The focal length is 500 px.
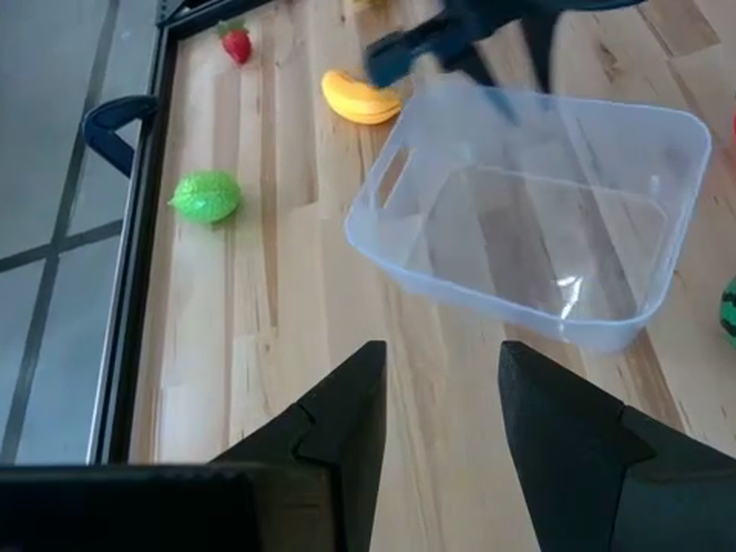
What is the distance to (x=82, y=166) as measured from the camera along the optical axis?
2.333 m

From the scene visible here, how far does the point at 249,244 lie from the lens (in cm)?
45.4

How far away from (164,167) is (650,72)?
0.484 meters

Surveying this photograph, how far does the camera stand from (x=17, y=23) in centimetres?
330.2

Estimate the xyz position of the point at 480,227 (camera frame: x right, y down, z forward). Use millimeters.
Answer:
(86, -37, 375)

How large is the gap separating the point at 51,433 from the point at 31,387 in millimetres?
231

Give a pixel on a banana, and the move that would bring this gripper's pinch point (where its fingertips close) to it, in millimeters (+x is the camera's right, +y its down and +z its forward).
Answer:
[361,100], offset (-24, -182, 353)

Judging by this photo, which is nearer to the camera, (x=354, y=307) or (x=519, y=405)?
(x=519, y=405)

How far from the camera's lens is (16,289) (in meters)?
2.109

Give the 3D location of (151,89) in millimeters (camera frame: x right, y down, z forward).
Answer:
(-262, -226, 624)

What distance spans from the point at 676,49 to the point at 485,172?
18.4 centimetres

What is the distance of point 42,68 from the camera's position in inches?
114.57

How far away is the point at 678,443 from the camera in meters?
0.060

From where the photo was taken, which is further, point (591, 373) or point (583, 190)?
point (583, 190)

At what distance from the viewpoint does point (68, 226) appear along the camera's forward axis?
2169 mm

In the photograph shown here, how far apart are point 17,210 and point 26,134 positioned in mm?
534

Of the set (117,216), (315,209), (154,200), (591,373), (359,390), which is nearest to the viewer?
(359,390)

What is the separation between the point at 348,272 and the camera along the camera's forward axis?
0.401 meters

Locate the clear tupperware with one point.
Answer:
(526,215)
